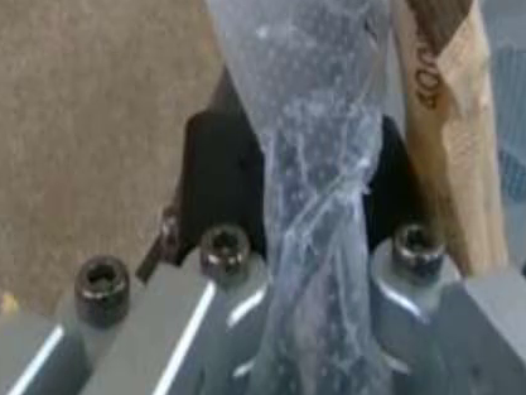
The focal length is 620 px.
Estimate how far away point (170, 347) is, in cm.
7.8
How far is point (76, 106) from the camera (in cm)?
51.0
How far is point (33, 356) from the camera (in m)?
0.078
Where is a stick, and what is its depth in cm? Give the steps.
Position in the image: (442, 54)
Opposite edges: (396, 47), (485, 33)
Size in pixels = sqrt((485 - 396)^2 + (47 - 33)^2) = 90 px
True size ≈ 1.3 cm
Distance from the camera = focal length * true size / size in pixels = 620 * 1.3 / 90 = 9.0 cm
